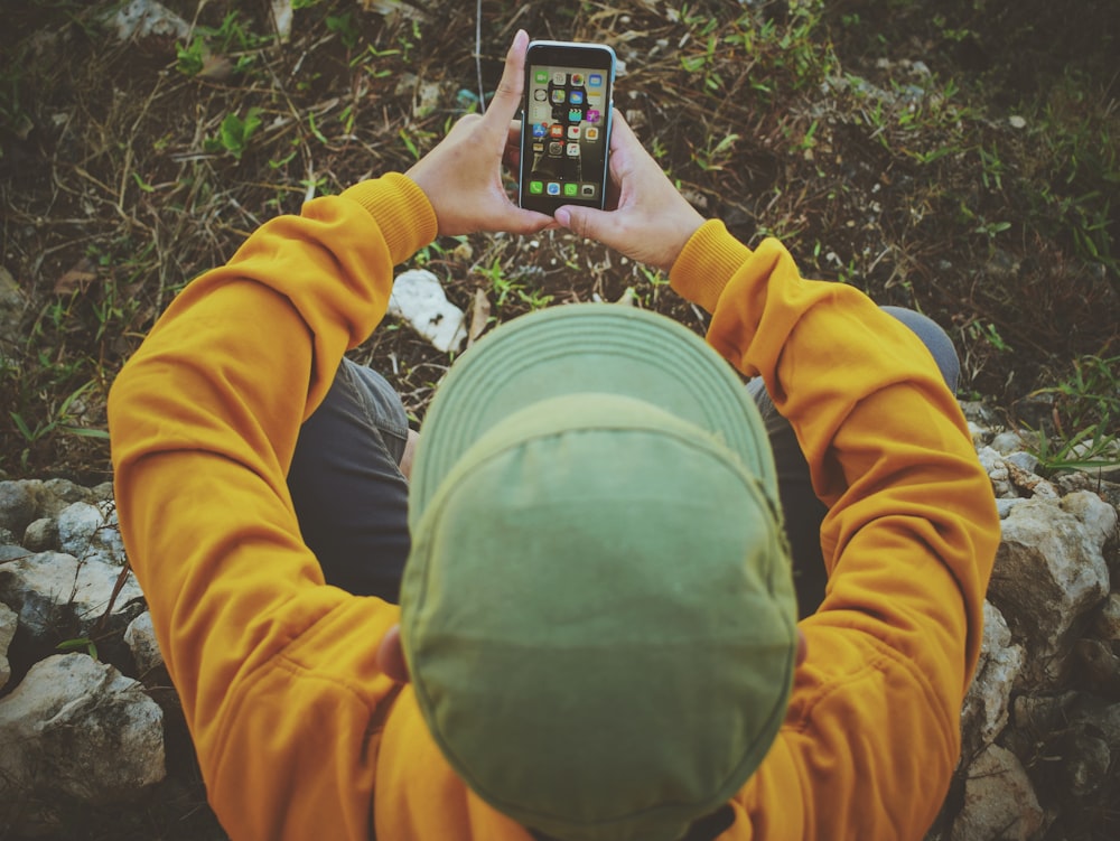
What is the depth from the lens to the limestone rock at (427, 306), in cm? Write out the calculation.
Edge pixels: (393, 282), (466, 336)
True size across the view ≈ 9.0 cm
Size in the image = √((466 - 393)² + (336 - 282)²) = 91 px
Focal length ≈ 1270 px
Depth = focal length × true size / size in the image = 1270 × 9.0 / 91 = 125.6 cm
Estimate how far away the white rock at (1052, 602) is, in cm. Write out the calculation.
Edge pixels: (1048, 501), (1034, 684)
True size across the view ≈ 14.9 cm
Size in the image = √((1048 - 1034)² + (684 - 501)²) = 184 px
Depth = focal length × true size / size in the image = 1270 × 14.9 / 184 = 102.8 cm
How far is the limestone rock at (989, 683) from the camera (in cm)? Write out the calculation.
Edge pixels: (996, 607), (963, 766)
True size across the view ≈ 12.8 cm
Size in the image = √((996 - 963)² + (766 - 607)²) = 162 px
Depth = focal length × true size / size in the image = 1270 × 12.8 / 162 = 100.3 cm
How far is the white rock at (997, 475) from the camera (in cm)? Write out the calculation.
Edge pixels: (986, 445), (1009, 498)
True size across the view ≈ 5.1 cm
Size in the image = √((1009 - 986)² + (498 - 445)²) = 58 px
Depth = focal length × true size / size in the image = 1270 × 5.1 / 58 = 111.7 cm
